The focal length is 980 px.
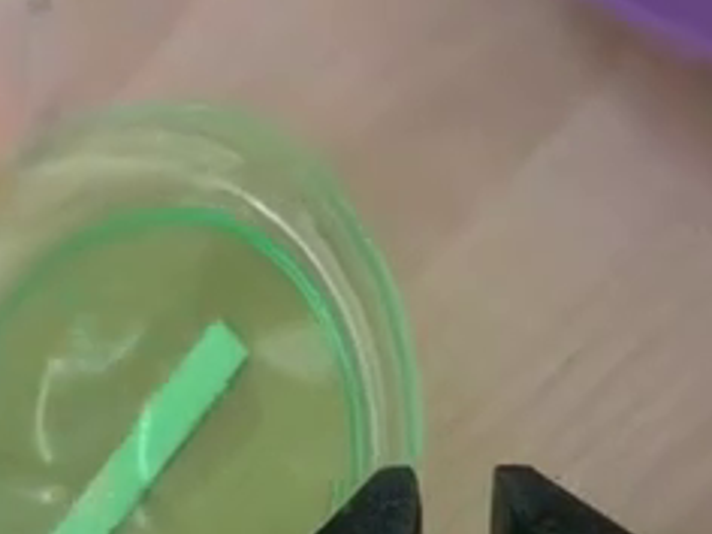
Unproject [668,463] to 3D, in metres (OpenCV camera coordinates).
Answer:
(0.048, 0.030, 0.149)

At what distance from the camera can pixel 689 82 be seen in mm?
165

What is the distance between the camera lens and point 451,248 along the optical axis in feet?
0.593

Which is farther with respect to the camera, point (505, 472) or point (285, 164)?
point (285, 164)

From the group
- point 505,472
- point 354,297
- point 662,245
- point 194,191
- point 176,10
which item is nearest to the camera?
point 505,472

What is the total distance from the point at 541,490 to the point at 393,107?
4.58 inches

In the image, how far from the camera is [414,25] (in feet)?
0.663

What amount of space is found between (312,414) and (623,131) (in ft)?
0.253

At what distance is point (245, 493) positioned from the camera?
0.190 m

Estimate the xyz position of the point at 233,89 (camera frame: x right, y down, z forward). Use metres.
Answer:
(-0.027, -0.039, 0.223)

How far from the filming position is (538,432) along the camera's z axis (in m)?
0.161

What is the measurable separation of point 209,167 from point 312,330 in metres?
0.049

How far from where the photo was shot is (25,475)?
0.223m

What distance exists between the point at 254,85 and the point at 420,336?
7.5 centimetres

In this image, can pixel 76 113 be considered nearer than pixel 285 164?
No

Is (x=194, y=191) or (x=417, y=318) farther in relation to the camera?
(x=194, y=191)

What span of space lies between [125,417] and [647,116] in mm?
124

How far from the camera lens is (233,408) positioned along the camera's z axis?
0.649 ft

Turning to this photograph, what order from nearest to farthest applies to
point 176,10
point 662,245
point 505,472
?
point 505,472
point 662,245
point 176,10

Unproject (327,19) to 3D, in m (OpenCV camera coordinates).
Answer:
(-0.006, -0.053, 0.216)

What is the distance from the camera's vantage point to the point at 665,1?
144 millimetres

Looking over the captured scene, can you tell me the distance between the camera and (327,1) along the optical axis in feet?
0.713

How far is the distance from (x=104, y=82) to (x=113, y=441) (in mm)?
142
